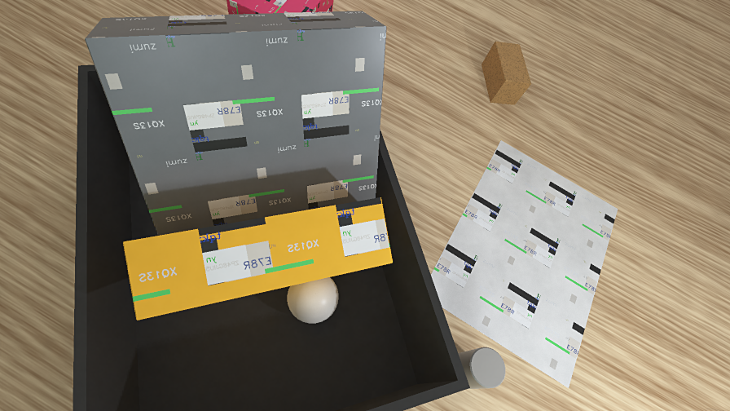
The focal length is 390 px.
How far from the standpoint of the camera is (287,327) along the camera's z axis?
1.453 feet

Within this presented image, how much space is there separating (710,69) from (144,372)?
114.4 centimetres

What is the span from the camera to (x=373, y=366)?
44.2 cm

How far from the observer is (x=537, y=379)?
1.549ft

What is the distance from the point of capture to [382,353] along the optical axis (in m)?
0.45

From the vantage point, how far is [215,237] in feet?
0.99

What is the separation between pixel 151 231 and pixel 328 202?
0.751 ft

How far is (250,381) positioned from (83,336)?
17.0 cm

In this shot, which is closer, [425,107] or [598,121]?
[425,107]

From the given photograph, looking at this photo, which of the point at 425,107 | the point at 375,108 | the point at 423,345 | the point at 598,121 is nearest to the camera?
the point at 375,108

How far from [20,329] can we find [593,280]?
0.69 meters

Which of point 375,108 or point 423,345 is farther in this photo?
point 423,345

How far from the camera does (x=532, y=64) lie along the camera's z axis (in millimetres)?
726

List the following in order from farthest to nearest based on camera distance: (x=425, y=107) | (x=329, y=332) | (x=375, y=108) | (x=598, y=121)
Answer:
(x=598, y=121)
(x=425, y=107)
(x=329, y=332)
(x=375, y=108)

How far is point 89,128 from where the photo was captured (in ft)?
1.25

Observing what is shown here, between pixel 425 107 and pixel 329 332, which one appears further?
pixel 425 107

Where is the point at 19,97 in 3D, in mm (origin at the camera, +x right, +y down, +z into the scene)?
(-451, -141, 508)

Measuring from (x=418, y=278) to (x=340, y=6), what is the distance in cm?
54.0

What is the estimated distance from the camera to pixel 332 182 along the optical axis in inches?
15.10

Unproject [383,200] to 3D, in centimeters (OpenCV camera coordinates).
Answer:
(2.1, -0.6, 44.8)

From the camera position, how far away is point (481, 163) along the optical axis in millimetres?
601

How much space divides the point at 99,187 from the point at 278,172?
0.18 m

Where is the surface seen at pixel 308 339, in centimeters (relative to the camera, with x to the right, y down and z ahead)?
(-6.4, 15.2, 44.1)
